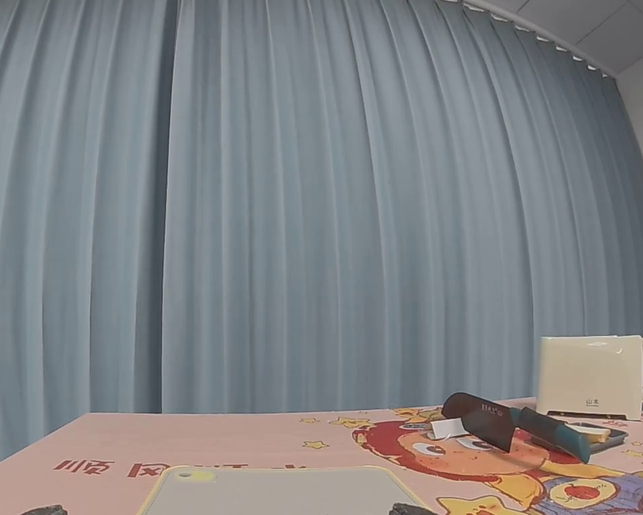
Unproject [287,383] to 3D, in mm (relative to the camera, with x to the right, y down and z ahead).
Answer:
(-107, 431, 1153)

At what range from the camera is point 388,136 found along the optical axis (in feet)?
5.03

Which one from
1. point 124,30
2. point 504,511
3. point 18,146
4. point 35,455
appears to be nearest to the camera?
point 504,511

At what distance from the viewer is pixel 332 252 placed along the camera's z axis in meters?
1.31

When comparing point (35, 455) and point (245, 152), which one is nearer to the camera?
point (35, 455)

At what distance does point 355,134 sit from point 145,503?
1.48 m

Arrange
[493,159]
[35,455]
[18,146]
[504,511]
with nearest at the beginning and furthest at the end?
[504,511]
[35,455]
[18,146]
[493,159]

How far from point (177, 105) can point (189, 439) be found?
4.107 feet

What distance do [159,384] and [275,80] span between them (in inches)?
50.59

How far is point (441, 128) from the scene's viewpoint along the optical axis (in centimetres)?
162.4

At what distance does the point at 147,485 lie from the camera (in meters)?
0.27

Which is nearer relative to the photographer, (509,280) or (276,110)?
(276,110)

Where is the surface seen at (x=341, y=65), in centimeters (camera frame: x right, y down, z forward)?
(12.8, -87.5, 158.3)

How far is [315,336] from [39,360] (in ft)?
3.33

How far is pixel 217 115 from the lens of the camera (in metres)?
1.33

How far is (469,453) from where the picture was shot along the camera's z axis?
0.43m

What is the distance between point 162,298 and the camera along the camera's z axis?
1057 mm

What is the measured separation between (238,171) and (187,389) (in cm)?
81.7

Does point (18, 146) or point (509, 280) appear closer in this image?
point (18, 146)

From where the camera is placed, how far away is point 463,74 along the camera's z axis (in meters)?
1.76

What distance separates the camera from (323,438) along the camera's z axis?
0.49 meters

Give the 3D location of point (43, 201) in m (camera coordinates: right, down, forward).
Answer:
(-1.005, -0.269, 1.048)

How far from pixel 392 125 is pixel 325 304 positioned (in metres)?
0.85
